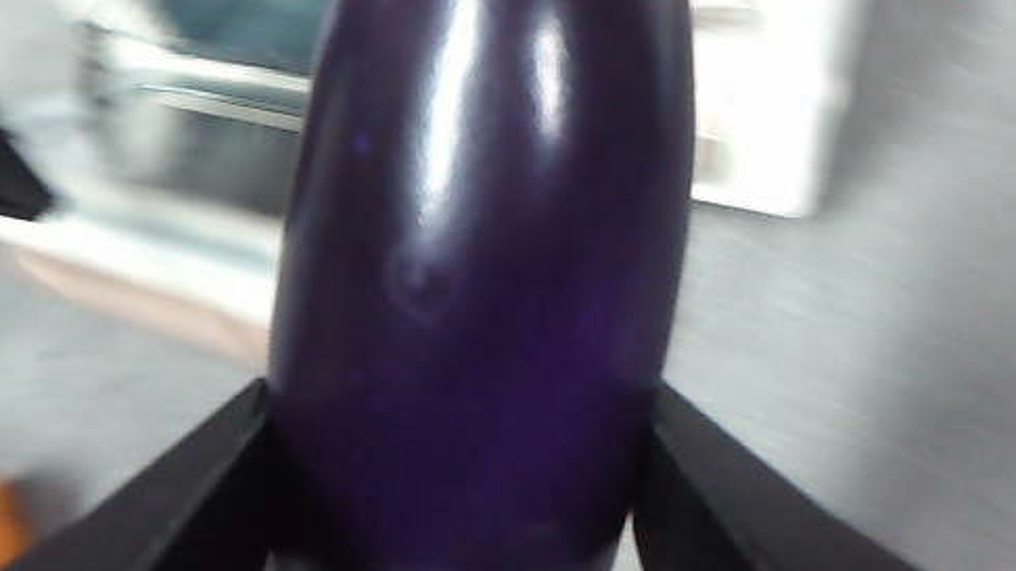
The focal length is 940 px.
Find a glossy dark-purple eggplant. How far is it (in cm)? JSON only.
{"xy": [486, 243], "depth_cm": 8.7}
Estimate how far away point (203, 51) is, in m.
0.483
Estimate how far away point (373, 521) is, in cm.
9.4
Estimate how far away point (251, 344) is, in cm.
43.4
